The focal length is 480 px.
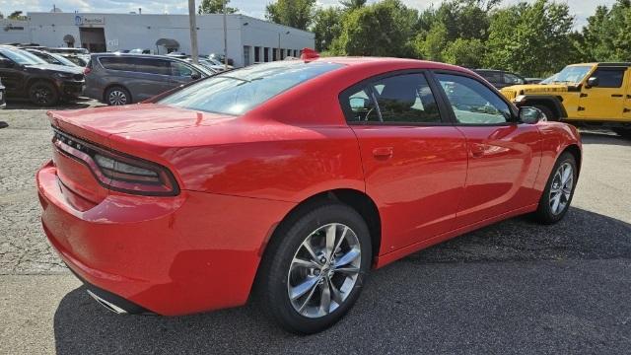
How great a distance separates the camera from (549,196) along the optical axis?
14.9 ft

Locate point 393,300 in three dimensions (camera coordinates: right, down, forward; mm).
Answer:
(518, 811, 3141)

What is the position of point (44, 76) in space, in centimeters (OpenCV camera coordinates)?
(-789, -295, 1385)

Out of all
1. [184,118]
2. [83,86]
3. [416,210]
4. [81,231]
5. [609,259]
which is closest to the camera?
[81,231]

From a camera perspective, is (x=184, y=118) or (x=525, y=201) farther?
(x=525, y=201)

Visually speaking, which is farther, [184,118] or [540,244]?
[540,244]

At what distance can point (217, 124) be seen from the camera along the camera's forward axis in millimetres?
2398

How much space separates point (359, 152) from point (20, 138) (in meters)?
8.22

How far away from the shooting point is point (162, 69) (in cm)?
1351

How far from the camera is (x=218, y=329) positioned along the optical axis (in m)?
2.74

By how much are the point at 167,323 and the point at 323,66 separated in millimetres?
1866

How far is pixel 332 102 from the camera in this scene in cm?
272

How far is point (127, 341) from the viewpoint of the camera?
259 cm

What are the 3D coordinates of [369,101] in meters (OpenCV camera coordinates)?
(0.33, -0.47, 2.93)

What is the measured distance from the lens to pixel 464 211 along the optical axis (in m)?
3.52

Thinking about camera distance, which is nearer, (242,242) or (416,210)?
(242,242)

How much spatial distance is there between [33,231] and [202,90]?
208 centimetres

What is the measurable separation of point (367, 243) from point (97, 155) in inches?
61.6

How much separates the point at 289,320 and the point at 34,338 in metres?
1.39

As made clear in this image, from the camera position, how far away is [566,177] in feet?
15.6

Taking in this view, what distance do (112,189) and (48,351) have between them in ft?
3.41

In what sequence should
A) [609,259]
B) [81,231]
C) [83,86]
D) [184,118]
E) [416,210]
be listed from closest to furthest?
1. [81,231]
2. [184,118]
3. [416,210]
4. [609,259]
5. [83,86]

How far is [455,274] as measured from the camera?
3549 mm
